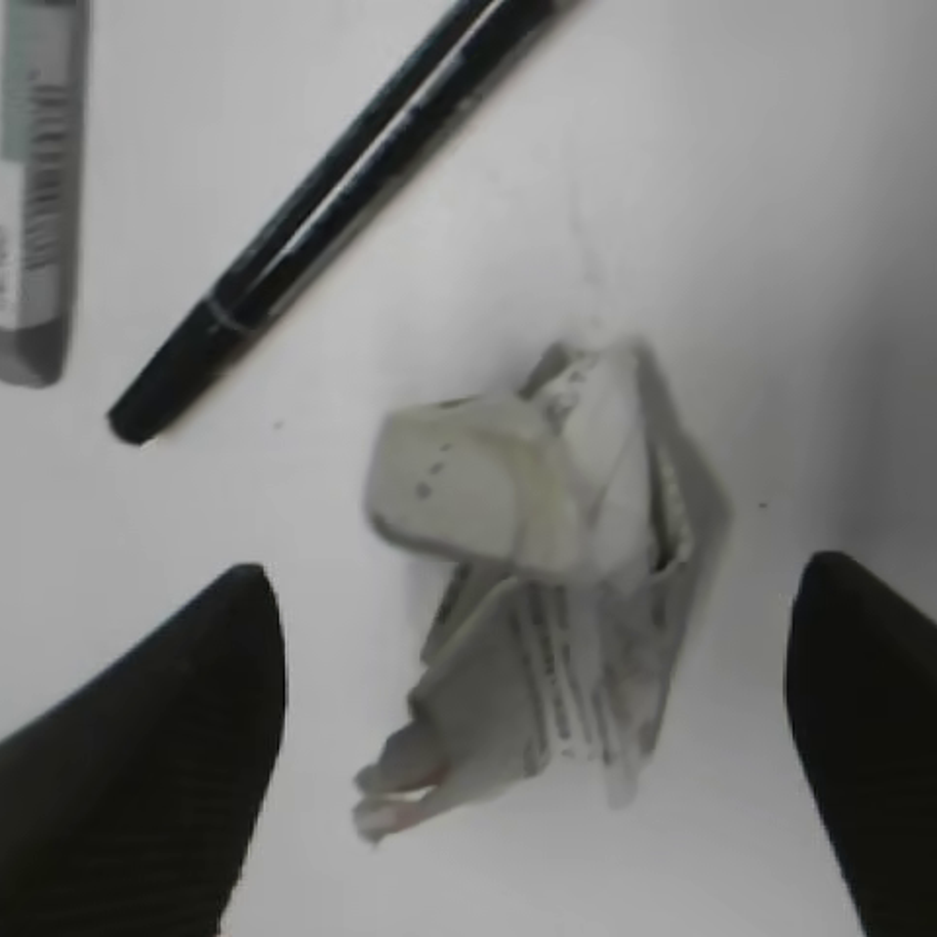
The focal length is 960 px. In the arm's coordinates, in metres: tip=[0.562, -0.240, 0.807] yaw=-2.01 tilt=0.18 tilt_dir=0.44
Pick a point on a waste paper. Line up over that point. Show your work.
Waste paper: pixel (545, 588)
Spot straight below the gripper: (544, 611)
Error right in the image ≈ 0.001 m
Error up in the image ≈ 0.004 m
Image right, in the arm's axes = (cos(yaw), sin(yaw)) = (cos(-2.01), sin(-2.01)) = (-0.425, -0.905)
Image up, in the arm's axes = (-sin(yaw), cos(yaw)) = (0.905, -0.425)
Move = error right × image right + error up × image up = 0.001 × (-0.425, -0.905) + 0.004 × (0.905, -0.425) = (0.003, -0.003) m
Goal = tip + move = (0.562, -0.240) + (0.003, -0.003) = (0.565, -0.243) m
Distance to move = √(0.003² + (-0.003)²) = 0.004 m
Lined up already (within 0.02 m)? 0.004 < 0.02, so yes
